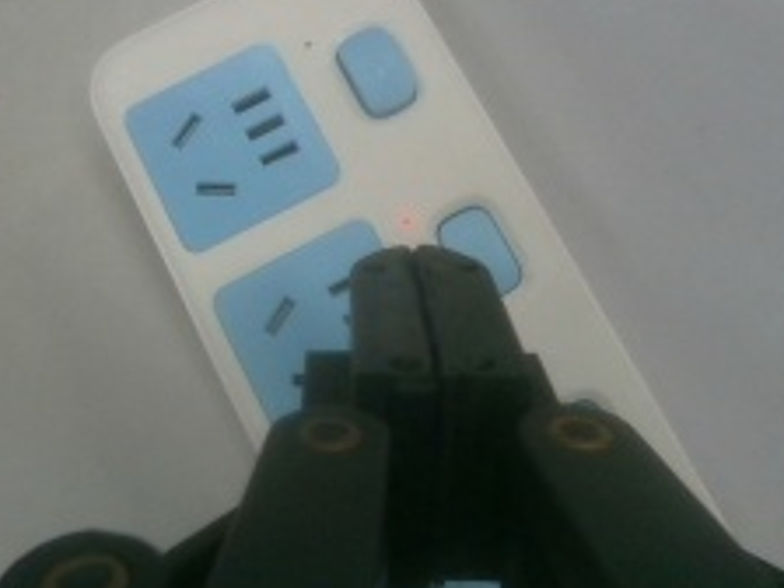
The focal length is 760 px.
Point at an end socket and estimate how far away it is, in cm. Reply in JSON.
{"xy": [232, 145], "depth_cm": 15.3}
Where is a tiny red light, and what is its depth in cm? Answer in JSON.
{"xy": [407, 218], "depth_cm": 14.9}
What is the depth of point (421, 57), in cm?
15.6
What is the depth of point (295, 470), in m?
0.067
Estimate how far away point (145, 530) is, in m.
0.168
